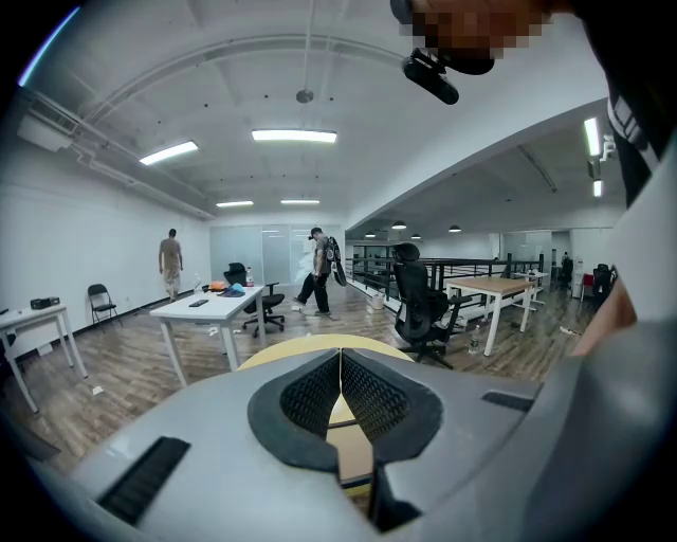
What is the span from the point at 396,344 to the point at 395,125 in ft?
12.39

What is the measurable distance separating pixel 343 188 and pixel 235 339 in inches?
225.69

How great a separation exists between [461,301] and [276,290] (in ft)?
16.37

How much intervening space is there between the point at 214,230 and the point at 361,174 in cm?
561.2

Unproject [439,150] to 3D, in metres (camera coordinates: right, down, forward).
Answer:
(1.277, -1.552, 1.578)

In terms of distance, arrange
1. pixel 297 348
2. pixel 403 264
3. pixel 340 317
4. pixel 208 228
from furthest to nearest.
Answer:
1. pixel 208 228
2. pixel 340 317
3. pixel 403 264
4. pixel 297 348

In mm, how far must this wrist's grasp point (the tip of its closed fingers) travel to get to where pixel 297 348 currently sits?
585

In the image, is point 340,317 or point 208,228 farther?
point 208,228

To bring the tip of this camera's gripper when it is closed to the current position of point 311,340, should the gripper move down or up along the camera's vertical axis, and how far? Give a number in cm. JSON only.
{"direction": "down", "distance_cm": 25.5}

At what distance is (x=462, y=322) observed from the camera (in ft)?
3.73

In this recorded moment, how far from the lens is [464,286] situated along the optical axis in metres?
1.69

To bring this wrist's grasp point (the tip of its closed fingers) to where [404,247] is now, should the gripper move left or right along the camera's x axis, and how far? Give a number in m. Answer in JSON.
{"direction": "right", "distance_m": 0.511}

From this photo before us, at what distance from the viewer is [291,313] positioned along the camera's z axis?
3.00 meters

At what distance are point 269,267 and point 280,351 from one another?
5.67 meters

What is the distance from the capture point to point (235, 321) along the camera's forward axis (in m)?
2.46

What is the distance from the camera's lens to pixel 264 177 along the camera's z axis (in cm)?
450.1

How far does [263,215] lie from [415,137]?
533.8cm

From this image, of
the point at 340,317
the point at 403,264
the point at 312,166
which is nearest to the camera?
the point at 403,264

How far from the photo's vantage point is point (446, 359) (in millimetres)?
1428

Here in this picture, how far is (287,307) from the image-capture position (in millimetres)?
3341

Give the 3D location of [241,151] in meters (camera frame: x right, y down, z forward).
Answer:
(-2.404, -2.909, 2.999)

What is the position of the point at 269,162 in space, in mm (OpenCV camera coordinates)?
(-1937, -2962, 3661)

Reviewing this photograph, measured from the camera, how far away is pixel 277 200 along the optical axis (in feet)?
18.02

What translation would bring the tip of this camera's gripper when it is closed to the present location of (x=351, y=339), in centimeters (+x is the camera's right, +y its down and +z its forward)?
(4.3, 25.2, 57.2)

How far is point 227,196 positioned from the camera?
5.02 meters

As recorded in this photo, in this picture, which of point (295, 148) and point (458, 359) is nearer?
point (458, 359)

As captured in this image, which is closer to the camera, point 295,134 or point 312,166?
point 295,134
